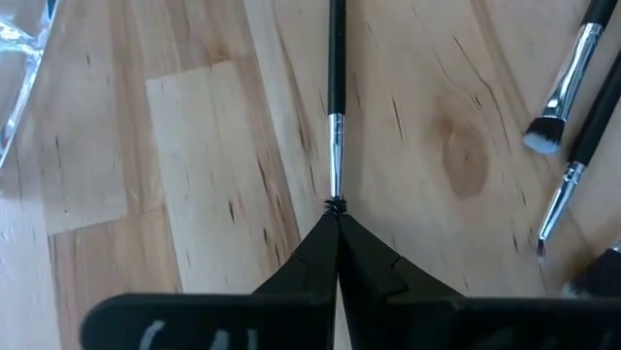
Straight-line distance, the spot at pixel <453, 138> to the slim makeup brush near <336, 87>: 4.7 cm.
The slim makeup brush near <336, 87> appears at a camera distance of 11.5 cm.
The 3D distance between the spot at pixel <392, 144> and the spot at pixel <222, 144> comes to 6.2 cm.
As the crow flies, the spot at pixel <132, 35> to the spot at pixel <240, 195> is 7.8 cm.
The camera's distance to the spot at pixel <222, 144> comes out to 11.6 cm.
